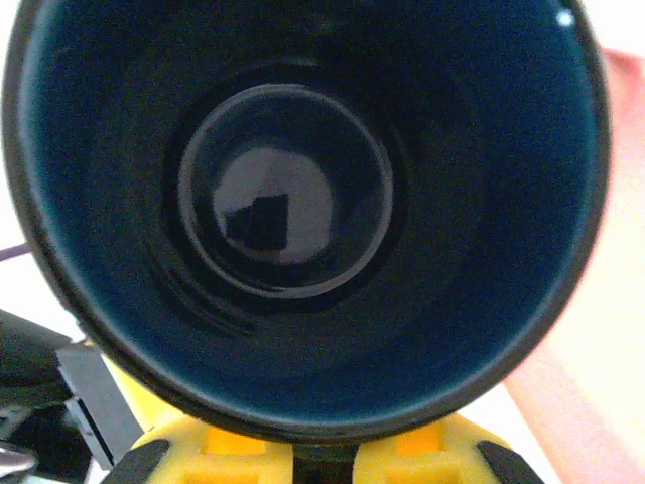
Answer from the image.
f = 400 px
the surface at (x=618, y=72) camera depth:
336 mm
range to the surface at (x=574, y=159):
65 mm
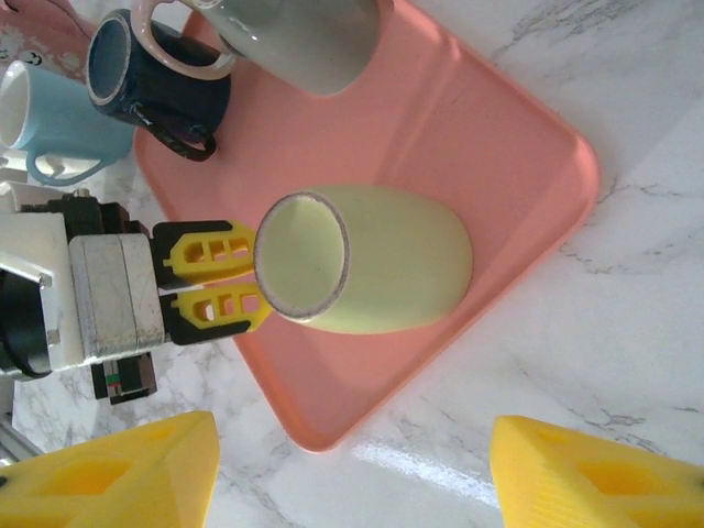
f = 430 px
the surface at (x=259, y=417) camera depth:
352 mm
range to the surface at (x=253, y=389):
357 mm
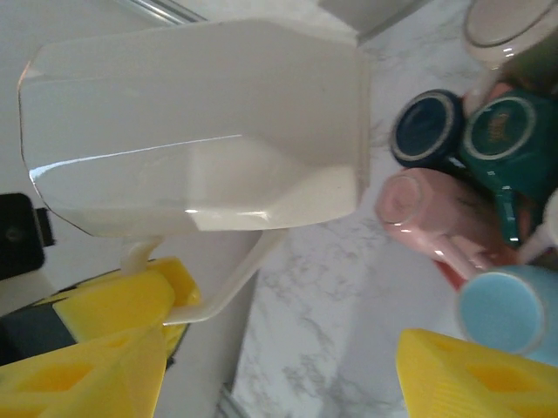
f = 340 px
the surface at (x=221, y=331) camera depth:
737 mm
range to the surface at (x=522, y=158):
229 mm
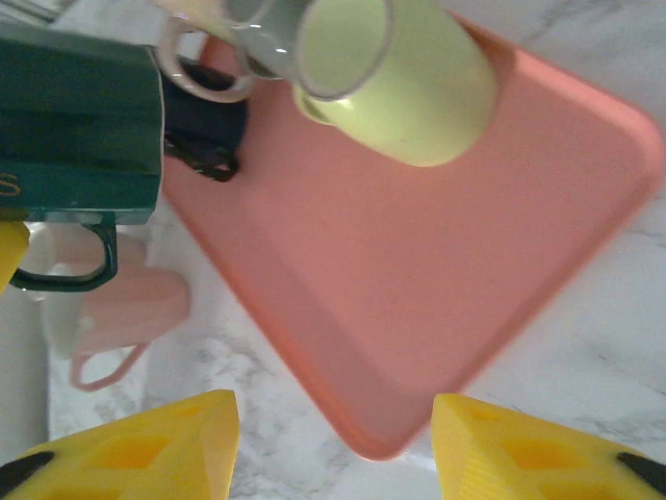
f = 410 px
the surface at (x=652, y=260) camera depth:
201 mm
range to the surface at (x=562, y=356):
224 mm
